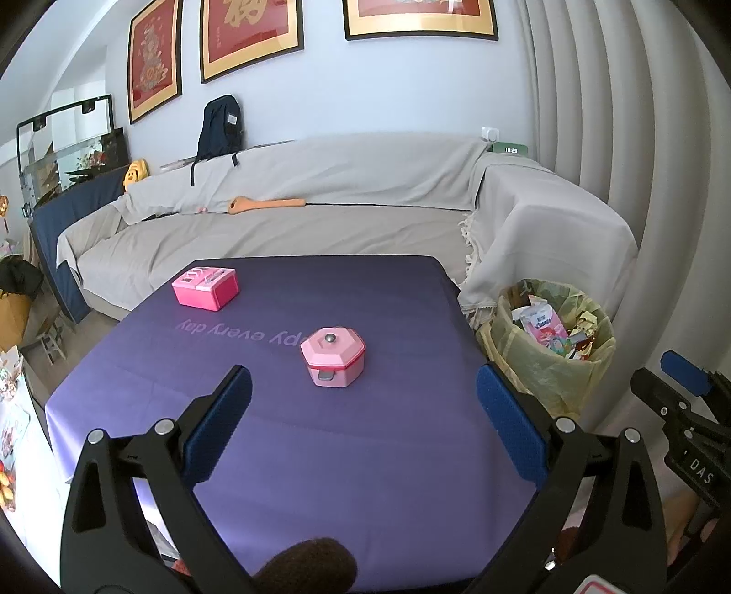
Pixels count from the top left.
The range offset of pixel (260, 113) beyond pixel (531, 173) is 0.593 m.
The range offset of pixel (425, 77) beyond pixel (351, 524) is 0.820 m.
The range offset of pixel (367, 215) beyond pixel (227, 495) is 0.738 m.
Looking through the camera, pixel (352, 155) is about 1.033 m away.
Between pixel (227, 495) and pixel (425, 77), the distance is 1.459 m.
